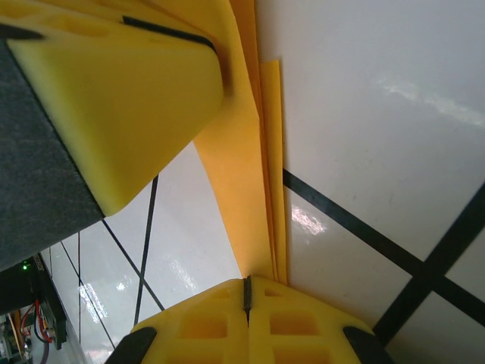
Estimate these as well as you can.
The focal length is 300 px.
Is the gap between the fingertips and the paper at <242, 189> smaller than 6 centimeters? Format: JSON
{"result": true}
